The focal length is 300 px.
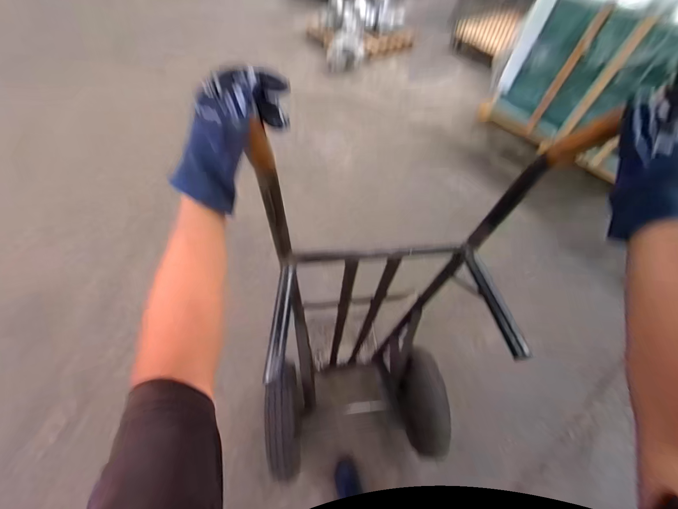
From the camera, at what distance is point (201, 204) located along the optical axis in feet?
1.040

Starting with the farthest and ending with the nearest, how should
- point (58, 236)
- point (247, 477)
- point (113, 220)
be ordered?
point (113, 220) → point (58, 236) → point (247, 477)

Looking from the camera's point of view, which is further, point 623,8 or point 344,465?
point 623,8

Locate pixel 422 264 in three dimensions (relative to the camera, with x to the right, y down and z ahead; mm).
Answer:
(461, 53, 1662)

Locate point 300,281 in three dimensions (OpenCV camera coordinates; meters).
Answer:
(-0.182, 0.127, 1.442)

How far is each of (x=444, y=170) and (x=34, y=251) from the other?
8.511ft

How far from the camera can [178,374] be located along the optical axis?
0.287 metres

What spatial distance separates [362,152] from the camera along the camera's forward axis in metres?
2.449

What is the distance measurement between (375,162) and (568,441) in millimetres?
2002

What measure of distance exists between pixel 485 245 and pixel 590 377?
0.948 m

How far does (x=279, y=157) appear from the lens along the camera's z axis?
84.88 inches

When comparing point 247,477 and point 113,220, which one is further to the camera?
point 113,220

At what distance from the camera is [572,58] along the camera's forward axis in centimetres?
181.7

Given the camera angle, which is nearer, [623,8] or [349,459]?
[349,459]

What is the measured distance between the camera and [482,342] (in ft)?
4.711

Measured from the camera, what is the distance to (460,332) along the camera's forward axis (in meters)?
1.492

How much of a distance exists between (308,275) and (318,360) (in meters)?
0.404

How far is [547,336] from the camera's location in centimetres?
152.7

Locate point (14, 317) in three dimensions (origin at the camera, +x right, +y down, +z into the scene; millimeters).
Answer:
(-1519, 293, 1411)

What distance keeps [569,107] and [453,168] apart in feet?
2.645

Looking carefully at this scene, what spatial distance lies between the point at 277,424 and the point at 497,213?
88.4 cm

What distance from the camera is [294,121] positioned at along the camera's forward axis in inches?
86.89

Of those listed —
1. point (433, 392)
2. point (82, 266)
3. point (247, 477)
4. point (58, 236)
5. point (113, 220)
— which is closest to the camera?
point (433, 392)
